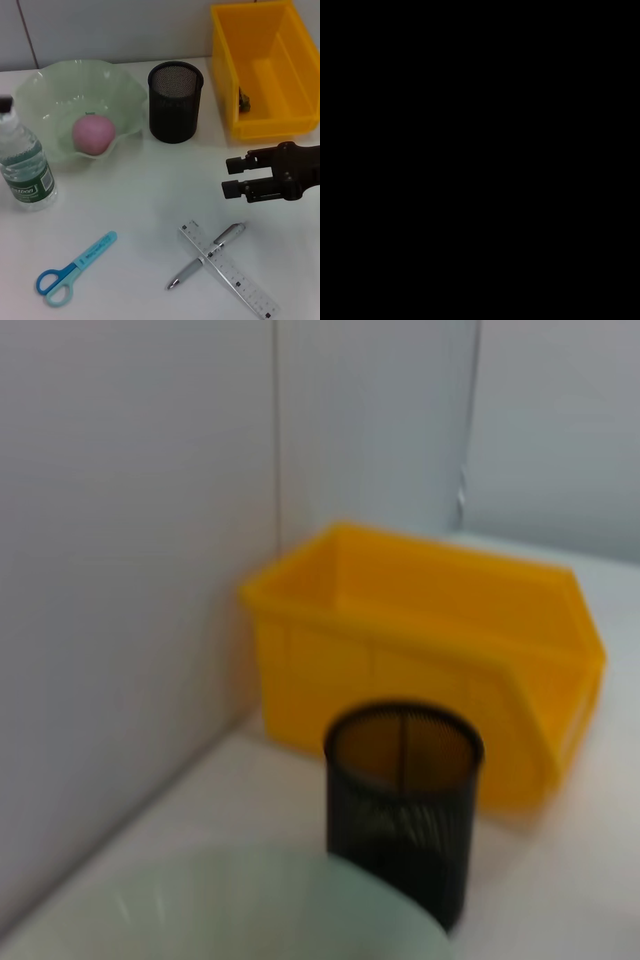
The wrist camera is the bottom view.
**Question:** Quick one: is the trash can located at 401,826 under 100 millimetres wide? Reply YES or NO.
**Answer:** YES

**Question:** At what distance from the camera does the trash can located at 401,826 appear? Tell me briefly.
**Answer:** Close to 411 millimetres.

